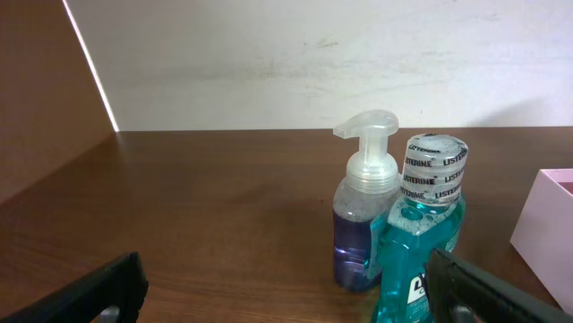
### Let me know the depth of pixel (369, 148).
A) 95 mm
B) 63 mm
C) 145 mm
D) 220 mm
D)

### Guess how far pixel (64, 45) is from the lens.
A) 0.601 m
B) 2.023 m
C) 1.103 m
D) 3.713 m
A)

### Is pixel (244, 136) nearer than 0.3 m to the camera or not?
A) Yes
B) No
B)

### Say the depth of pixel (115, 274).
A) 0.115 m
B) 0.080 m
B)

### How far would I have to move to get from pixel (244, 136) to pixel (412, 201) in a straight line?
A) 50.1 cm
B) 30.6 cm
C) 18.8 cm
A)

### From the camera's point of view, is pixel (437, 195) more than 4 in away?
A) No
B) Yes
B)

